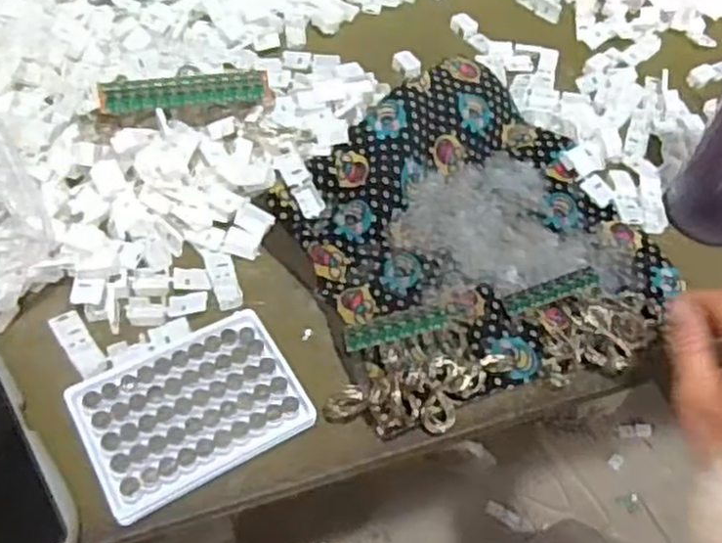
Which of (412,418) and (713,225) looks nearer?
(412,418)

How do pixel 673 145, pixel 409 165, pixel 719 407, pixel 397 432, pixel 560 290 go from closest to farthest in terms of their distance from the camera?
pixel 719 407 → pixel 397 432 → pixel 560 290 → pixel 409 165 → pixel 673 145

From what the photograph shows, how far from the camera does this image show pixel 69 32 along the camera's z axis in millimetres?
648

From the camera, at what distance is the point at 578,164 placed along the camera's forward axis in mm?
602

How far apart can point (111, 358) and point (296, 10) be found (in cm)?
40.6

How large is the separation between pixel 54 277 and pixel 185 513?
0.198m

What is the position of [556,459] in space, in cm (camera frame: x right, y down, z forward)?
(33.0, 31.4, 120.9)

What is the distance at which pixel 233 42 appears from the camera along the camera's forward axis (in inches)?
26.97

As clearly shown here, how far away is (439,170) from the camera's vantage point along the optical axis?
594 millimetres

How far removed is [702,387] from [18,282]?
43.7 cm

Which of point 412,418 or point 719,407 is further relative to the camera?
point 412,418

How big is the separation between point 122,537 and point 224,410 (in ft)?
0.298

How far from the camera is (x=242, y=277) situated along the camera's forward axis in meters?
0.530

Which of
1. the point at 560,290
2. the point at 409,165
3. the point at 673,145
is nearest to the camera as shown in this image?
the point at 560,290

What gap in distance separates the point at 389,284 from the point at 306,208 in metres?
0.091

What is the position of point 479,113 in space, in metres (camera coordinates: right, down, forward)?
(0.102, -0.135, 0.617)

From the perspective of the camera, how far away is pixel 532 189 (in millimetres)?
600

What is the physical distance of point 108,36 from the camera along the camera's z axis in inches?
26.05

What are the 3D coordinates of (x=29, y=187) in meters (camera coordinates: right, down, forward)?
(-0.234, -0.060, 0.522)

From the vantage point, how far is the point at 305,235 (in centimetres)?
55.0

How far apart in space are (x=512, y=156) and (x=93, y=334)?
36.0 centimetres

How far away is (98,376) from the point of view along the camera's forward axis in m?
0.470
